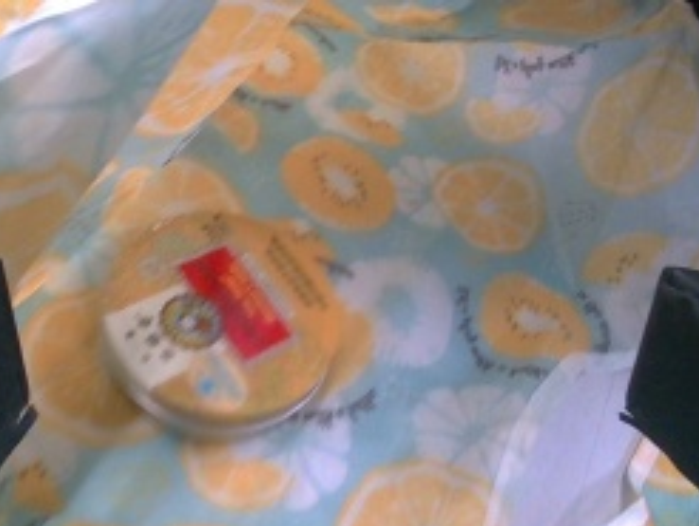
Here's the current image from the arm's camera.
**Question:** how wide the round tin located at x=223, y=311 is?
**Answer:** Probably around 6.9 centimeters.

